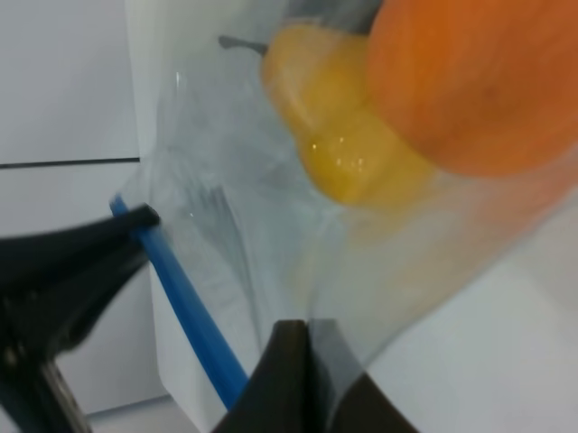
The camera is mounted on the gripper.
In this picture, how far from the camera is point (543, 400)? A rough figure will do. 0.23 meters
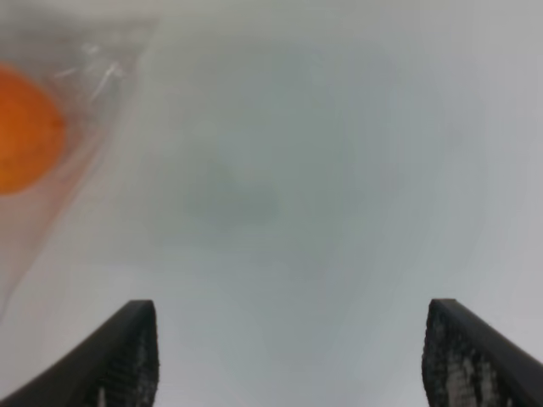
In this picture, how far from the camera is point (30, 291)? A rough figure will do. 0.35 meters
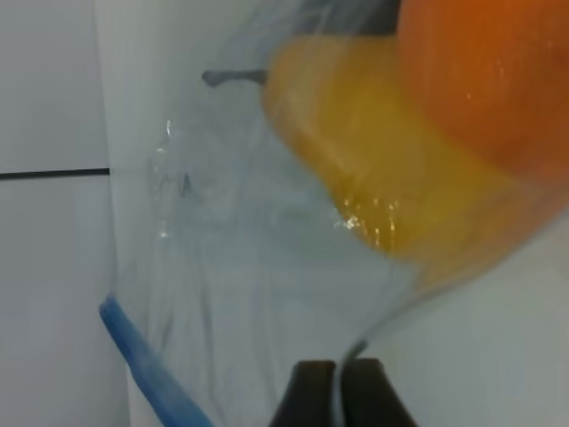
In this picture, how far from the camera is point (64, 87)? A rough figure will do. 0.72 meters
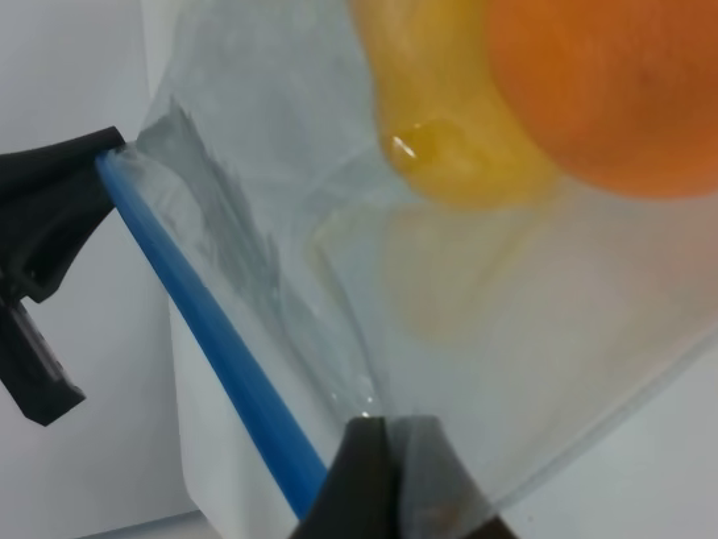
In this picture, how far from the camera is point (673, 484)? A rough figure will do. 0.24 meters
